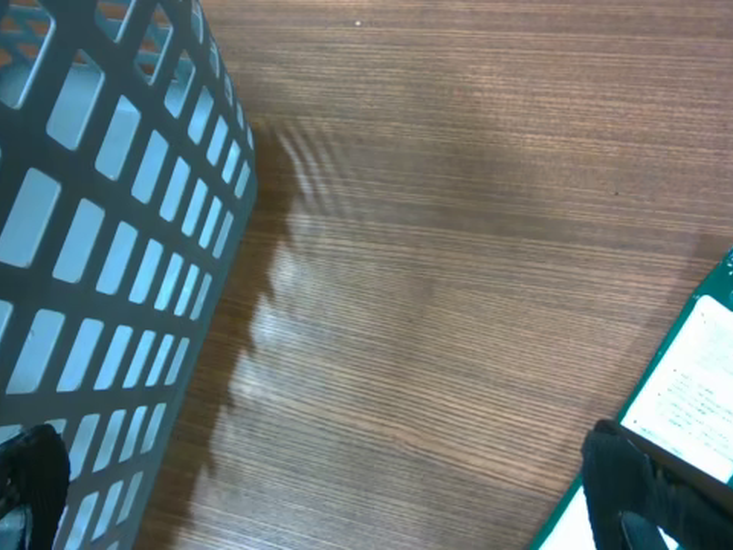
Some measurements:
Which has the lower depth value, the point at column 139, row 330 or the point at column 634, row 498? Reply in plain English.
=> The point at column 634, row 498, by the look of it.
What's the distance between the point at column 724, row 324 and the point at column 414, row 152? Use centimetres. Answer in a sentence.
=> I'd say 19.9 centimeters.
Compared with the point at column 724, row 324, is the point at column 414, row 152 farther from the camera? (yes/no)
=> Yes.
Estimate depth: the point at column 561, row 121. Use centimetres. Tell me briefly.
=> 32.2 centimeters from the camera.
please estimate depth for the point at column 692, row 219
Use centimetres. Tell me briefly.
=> Approximately 29.6 centimeters.
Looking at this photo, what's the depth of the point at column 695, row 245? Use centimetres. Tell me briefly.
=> Approximately 29.2 centimeters.
